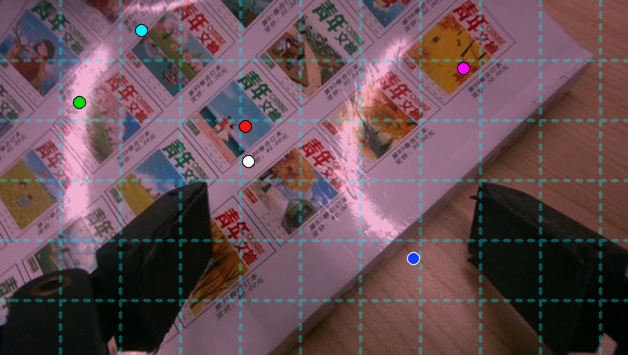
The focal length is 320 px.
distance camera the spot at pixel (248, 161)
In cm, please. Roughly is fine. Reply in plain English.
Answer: Along the camera's viewing axis, the spot at pixel (248, 161) is 12 centimetres out.
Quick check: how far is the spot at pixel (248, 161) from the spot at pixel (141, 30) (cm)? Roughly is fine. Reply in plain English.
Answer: Straight-line distance, the spot at pixel (248, 161) to the spot at pixel (141, 30): 8 centimetres.
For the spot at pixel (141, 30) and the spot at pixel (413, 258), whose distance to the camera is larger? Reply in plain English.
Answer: Depth comparison of the spot at pixel (141, 30) and the spot at pixel (413, 258): the farther is the spot at pixel (141, 30).
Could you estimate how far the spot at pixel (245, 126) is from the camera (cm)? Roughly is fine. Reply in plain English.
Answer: From the viewpoint of this photo, the spot at pixel (245, 126) is 12 centimetres away.
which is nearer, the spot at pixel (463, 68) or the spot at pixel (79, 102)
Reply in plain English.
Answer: The nearer to the camera, of the spot at pixel (463, 68) and the spot at pixel (79, 102), is the spot at pixel (463, 68).
